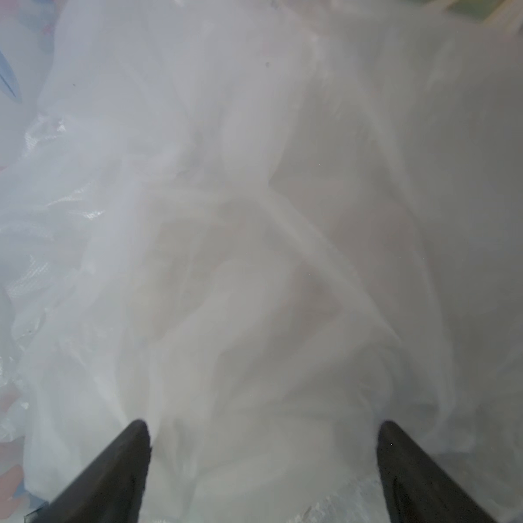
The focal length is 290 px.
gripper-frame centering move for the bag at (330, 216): right 1.0 inches, then up 1.9 inches
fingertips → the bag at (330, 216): 3.2 inches
